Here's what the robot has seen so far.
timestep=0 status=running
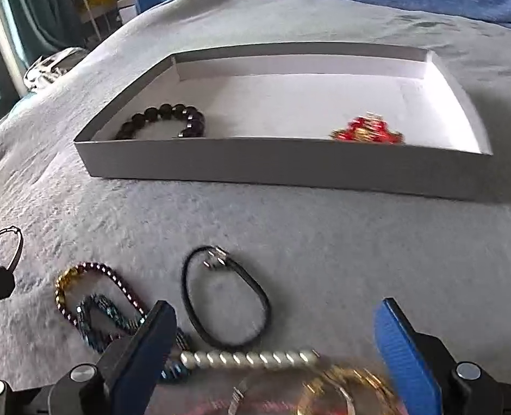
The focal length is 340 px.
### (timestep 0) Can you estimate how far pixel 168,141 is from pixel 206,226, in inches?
2.3 in.

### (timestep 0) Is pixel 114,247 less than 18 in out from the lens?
Yes.

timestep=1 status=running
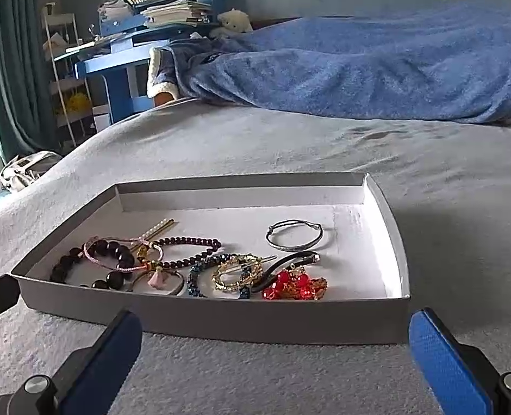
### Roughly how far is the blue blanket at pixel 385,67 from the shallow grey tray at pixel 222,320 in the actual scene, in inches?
35.3 in.

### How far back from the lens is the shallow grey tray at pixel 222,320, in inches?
7.2 in.

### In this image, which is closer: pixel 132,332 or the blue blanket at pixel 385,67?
Pixel 132,332.

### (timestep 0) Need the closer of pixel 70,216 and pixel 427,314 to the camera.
Pixel 427,314.

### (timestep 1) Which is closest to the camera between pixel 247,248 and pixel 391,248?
Pixel 391,248.

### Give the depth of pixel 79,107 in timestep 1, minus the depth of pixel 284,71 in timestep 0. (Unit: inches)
64.0 in.

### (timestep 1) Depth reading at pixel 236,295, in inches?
9.1 in.

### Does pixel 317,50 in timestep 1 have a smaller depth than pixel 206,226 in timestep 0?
No.

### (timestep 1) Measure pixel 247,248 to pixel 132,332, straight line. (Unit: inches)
7.4 in.

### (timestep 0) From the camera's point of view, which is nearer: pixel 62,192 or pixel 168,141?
Pixel 168,141.

